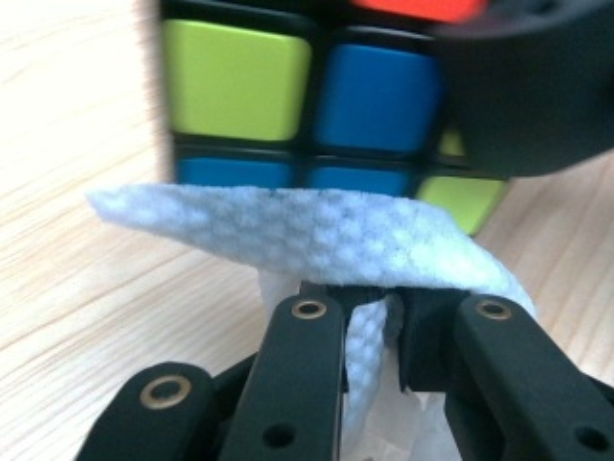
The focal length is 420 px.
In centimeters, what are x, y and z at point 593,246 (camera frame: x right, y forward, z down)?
(11.6, 15.9, 0.7)

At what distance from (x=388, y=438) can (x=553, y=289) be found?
0.308 ft

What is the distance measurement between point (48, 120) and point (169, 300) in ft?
0.343

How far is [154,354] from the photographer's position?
4.99 inches

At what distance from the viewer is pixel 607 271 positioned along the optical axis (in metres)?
0.153

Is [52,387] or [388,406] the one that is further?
[52,387]

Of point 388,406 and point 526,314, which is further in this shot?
point 388,406

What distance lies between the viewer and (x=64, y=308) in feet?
0.439

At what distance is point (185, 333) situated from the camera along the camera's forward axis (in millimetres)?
131

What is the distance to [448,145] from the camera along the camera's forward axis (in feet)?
0.198

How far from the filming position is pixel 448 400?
0.074 meters

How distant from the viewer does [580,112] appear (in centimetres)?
4.7

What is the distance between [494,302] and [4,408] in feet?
0.418

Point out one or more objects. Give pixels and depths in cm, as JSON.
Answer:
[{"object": "white wipe", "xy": [315, 235], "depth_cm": 6.7}]

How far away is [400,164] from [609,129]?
0.027 meters

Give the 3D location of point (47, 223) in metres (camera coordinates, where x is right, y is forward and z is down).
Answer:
(-0.091, 0.152, -0.002)

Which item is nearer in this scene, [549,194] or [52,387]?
[52,387]

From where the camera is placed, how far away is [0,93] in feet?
0.622
